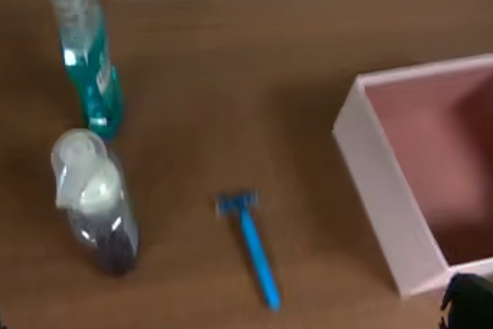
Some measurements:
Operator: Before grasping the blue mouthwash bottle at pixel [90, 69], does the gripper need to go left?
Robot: Yes.
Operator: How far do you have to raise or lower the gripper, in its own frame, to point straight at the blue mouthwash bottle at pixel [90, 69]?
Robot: Down 0.057 m.
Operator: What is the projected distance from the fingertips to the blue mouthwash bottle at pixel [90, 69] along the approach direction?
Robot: 0.325 m.
